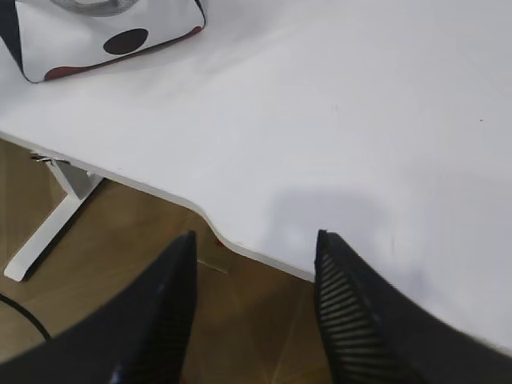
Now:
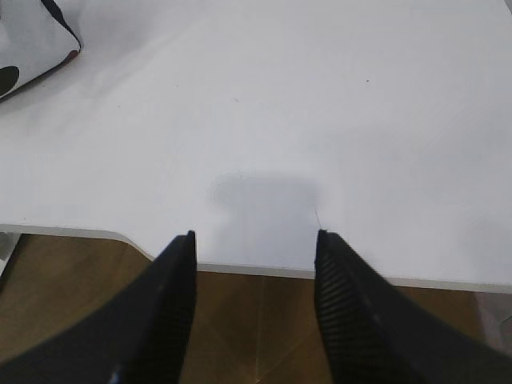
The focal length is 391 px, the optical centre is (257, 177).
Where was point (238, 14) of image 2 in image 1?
[360, 24]
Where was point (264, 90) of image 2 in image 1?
[367, 105]
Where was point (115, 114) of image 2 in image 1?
[219, 93]
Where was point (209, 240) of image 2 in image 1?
[275, 236]
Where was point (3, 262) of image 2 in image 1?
[79, 200]
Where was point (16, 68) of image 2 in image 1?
[146, 31]
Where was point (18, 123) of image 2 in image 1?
[134, 81]
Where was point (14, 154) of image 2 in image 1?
[124, 107]
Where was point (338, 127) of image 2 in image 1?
[436, 161]
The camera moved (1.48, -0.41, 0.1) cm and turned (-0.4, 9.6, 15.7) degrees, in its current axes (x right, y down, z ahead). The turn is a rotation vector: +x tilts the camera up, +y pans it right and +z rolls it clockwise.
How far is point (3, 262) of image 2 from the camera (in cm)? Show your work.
In image 1: (79, 200)
Lens distortion: small
Corrected for the turn = (79, 200) rotated by (0.4, -9.6, -15.7) degrees = (8, 261)
Parallax in x = 8 - 3 = 5 px, too small to triangulate
Estimated depth: about 124.5 cm
